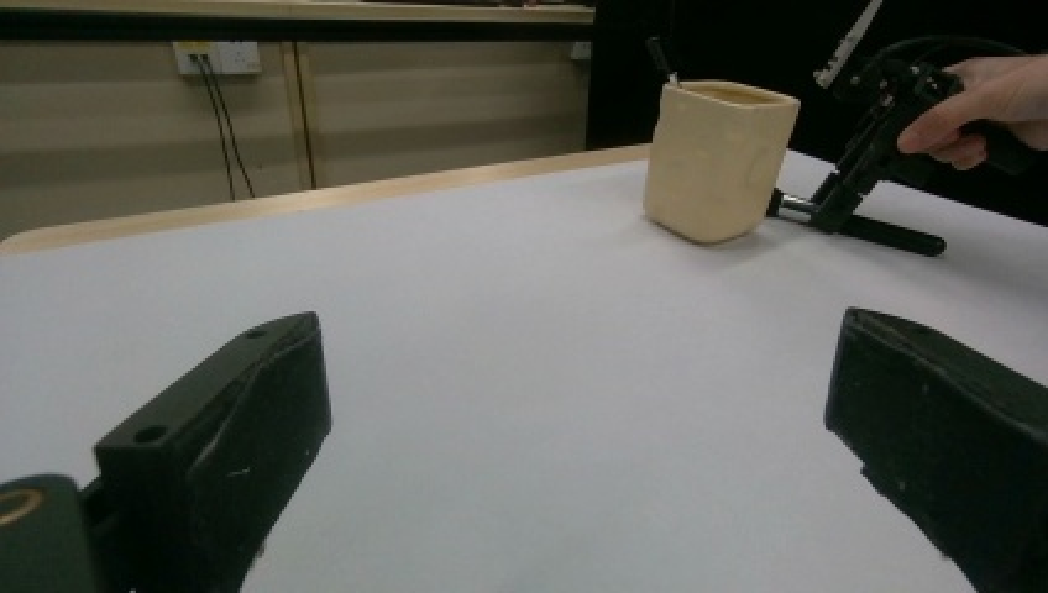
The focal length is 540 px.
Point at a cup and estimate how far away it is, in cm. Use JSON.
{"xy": [725, 119], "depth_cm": 36.7}
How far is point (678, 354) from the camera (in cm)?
29.9
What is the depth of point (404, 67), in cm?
148.3
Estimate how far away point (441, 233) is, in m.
0.405
